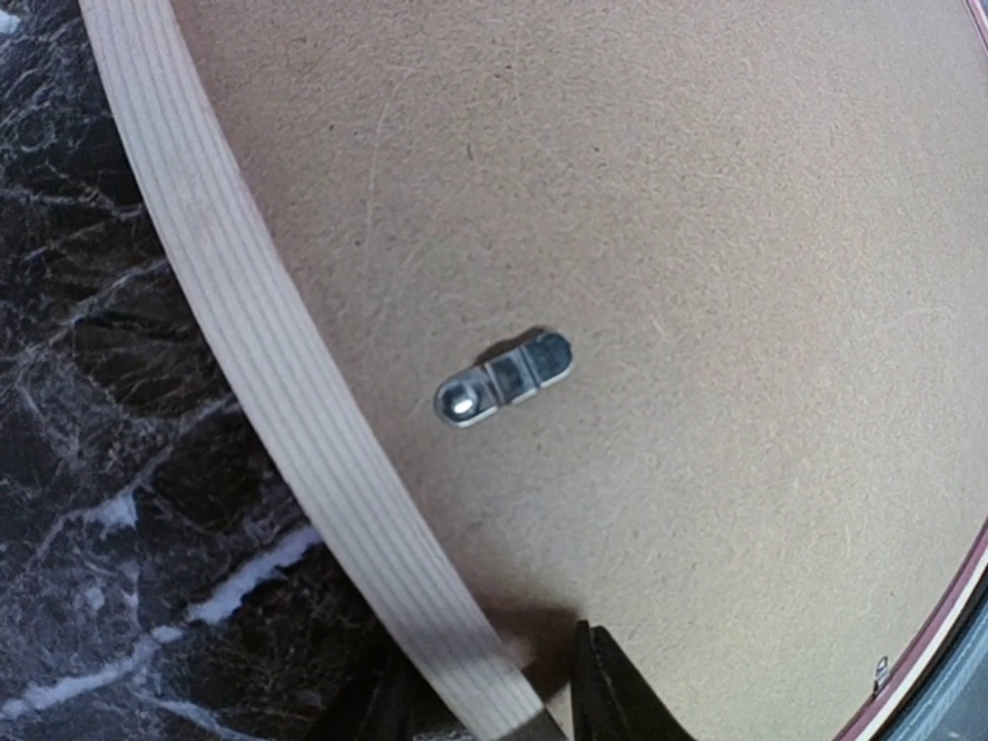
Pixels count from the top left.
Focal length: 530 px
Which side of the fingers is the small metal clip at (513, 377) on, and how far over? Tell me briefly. Should be 0.3 cm right.
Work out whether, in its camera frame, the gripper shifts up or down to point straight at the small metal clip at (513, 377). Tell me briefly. Needs to go up.
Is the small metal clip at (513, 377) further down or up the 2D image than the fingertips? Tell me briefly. In the 2D image, the small metal clip at (513, 377) appears further up.
